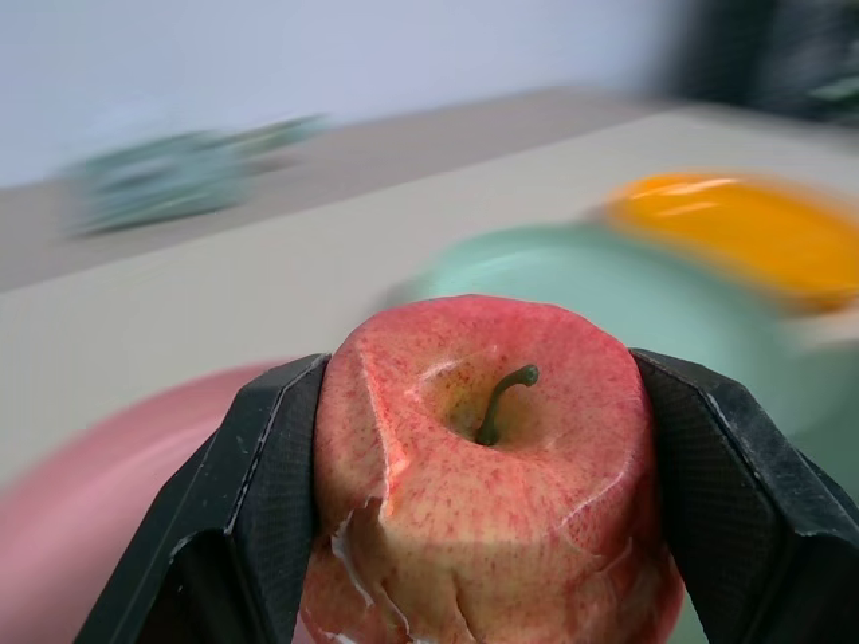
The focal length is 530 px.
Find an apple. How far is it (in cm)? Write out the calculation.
Pixel: (485, 462)
Endpoints: (314, 469), (654, 469)
Size in pixels = 654 - 314 = 340 px
Physical size ≈ 4.9 cm
Depth = focal length * physical size / size in pixels = 530 * 4.9 / 340 = 7.6 cm
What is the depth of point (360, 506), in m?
0.07
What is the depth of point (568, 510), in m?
0.07
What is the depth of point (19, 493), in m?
0.18
